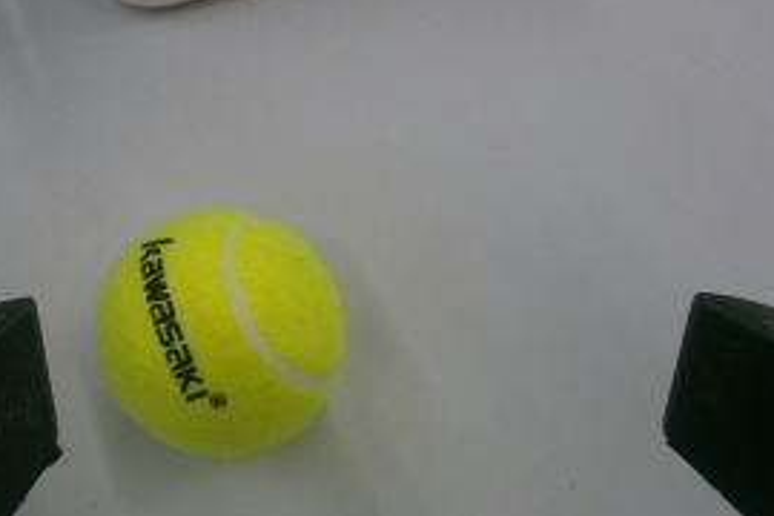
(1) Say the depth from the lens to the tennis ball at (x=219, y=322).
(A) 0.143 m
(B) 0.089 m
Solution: A
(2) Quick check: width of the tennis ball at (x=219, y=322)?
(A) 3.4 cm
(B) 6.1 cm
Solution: B
